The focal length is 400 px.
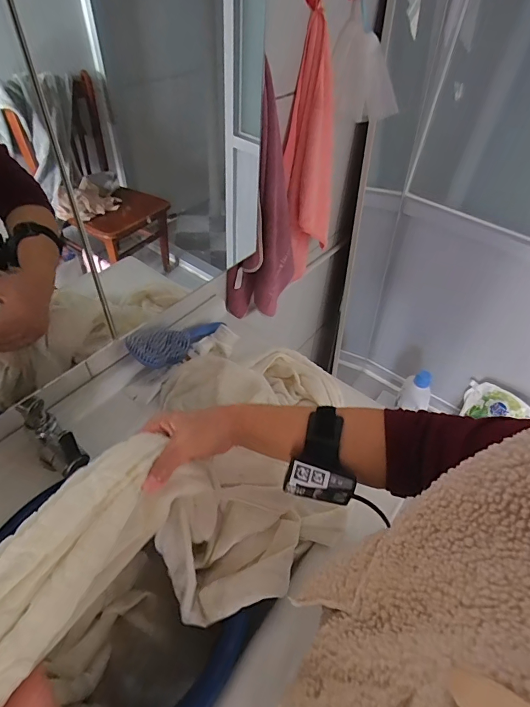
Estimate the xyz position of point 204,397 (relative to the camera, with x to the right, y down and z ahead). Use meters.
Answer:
(-0.092, 0.067, 0.620)

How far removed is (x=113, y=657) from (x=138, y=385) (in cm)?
37.8

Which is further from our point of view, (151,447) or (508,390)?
(508,390)

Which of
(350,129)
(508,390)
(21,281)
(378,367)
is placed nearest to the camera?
(21,281)

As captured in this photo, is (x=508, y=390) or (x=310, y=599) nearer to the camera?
(x=310, y=599)

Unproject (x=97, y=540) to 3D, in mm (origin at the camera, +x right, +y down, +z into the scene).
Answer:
(-141, 158, 346)

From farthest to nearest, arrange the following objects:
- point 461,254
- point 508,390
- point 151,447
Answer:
point 508,390, point 461,254, point 151,447

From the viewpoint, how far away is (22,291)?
1.848 feet

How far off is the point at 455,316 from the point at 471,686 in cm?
159.4

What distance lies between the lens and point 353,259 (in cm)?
168.0

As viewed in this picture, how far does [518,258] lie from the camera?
124.6cm

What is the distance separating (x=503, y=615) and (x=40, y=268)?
27.20 inches

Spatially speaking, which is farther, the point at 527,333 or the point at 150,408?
the point at 527,333

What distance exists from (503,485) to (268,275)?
677 millimetres

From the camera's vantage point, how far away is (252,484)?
53.0 centimetres

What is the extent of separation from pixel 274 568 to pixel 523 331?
1347mm

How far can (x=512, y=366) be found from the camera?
4.925 ft

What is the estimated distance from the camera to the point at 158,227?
96.00 inches

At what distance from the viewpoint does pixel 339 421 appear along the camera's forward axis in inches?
16.95

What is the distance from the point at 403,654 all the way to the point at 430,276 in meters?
1.557

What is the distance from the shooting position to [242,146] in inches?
67.17

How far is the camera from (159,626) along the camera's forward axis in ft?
1.792

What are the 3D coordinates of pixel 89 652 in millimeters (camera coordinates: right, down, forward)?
(-212, 361, 495)
